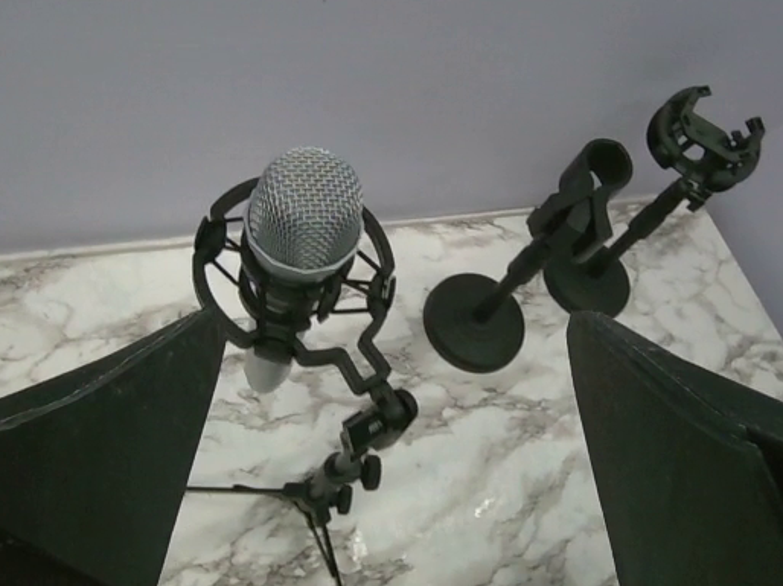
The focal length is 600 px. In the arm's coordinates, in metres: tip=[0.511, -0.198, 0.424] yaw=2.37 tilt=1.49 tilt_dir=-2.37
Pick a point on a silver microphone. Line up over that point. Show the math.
Silver microphone: pixel (303, 221)
Going straight down, the gripper lands at: (253, 556)
Gap right in the image ≈ -0.023 m, ignoring height (the point only appears right of the landing spot because of the viewpoint)
Gap up in the image ≈ 0.068 m
Image right, in the arm's axes = (cos(yaw), sin(yaw)) = (cos(2.37), sin(2.37)) = (-0.717, 0.697)
Image up, in the arm's axes = (-sin(yaw), cos(yaw)) = (-0.697, -0.717)
Move = gap right × image right + gap up × image up = -0.023 × (-0.717, 0.697) + 0.068 × (-0.697, -0.717) = (-0.031, -0.065) m
New position = tip + move = (0.511, -0.198) + (-0.031, -0.065) = (0.480, -0.263) m
Length of the move = √((-0.031)² + (-0.065)²) = 0.072 m
Lined up to begin with (within 0.02 m)? 0.072 ≥ 0.02, so no
